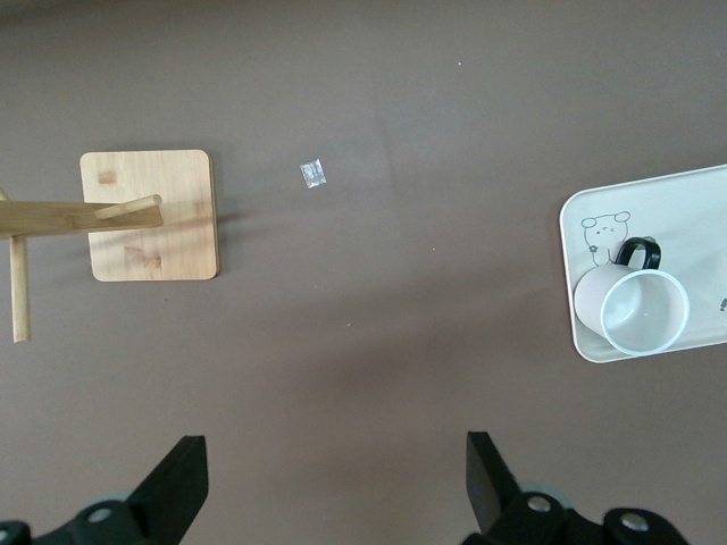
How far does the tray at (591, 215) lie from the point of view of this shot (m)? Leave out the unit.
0.535
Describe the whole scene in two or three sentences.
A wooden stand with pegs is on the left side of a plain grey-brown surface, and a white mug with a black handle rests on a pale tray with a cartoon animal drawing on the right. A small shiny scrap lies between them. Black gripper parts show along the bottom edge.
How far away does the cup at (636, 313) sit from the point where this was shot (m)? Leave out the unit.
0.552
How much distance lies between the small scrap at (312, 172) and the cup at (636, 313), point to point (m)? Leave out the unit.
0.443
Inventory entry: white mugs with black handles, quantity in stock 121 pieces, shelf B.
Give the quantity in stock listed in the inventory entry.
121 pieces
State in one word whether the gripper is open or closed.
Open
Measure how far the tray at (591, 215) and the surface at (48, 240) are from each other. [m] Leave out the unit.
0.683
